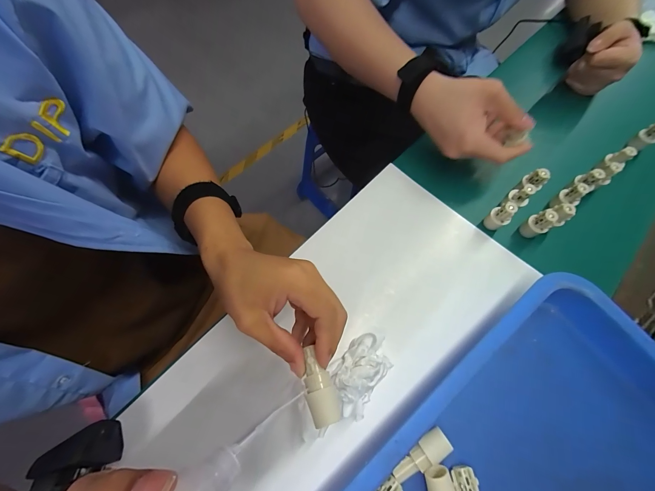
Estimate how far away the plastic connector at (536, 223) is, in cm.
34.2
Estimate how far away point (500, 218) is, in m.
0.33
